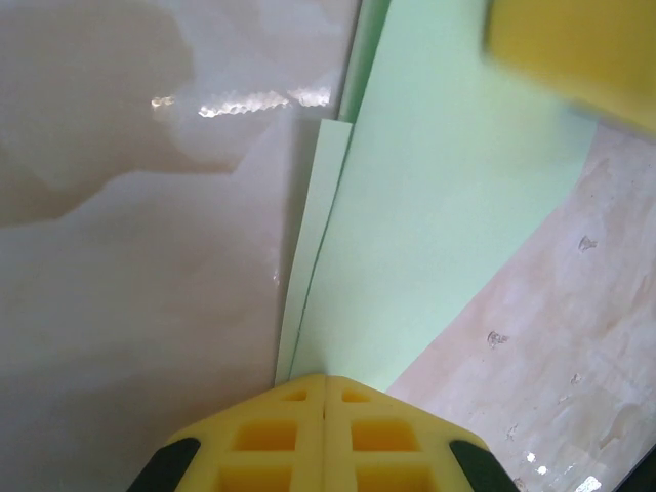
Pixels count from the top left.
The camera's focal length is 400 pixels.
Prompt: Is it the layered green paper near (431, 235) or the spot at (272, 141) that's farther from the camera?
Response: layered green paper near (431, 235)

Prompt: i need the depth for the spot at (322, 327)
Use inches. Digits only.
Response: 3

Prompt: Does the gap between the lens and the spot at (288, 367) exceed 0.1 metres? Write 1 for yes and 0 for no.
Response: 0

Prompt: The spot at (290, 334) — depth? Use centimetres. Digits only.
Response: 8

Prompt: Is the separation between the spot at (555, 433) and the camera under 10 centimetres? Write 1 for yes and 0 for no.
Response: 0

